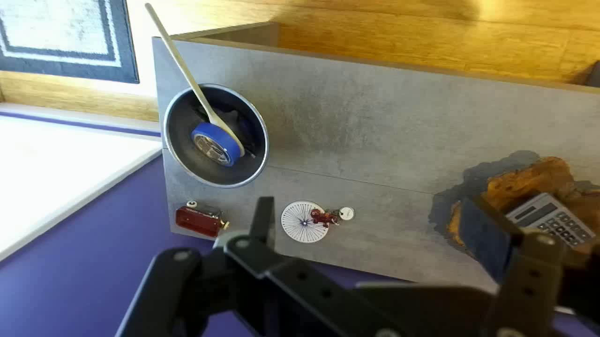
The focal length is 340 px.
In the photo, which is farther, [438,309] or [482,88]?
[482,88]

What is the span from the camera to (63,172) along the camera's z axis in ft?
3.888

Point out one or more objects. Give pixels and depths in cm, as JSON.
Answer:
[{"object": "long-handled spoon", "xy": [181, 61], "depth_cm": 53.1}, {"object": "small white dish", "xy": [298, 226], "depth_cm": 75.6}, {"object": "red toy wagon", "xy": [199, 221], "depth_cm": 76.8}, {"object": "silver bowl", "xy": [180, 129], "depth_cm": 64.4}, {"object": "blue masking tape", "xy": [222, 135], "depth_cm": 61.2}, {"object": "grey counter", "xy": [365, 113], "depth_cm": 61.7}]

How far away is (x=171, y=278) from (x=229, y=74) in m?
0.582

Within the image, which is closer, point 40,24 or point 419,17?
point 419,17

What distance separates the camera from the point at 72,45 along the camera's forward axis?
1.557m

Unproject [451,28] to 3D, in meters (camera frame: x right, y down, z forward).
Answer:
(0.519, -0.493, 1.197)

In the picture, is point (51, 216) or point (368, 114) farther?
point (51, 216)

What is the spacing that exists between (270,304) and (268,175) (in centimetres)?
62.2

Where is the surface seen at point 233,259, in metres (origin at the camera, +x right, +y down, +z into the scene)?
(-0.022, 0.028, 0.109)

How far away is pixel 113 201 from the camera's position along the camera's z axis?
1.033m

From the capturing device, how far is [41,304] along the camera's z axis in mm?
696

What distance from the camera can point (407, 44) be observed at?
4.091 ft

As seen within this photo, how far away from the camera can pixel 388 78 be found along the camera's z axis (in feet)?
1.910

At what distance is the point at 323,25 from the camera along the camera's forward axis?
1.276 metres

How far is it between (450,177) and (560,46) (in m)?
0.889

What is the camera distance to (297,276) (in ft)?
0.301

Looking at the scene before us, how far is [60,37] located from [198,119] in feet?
4.481
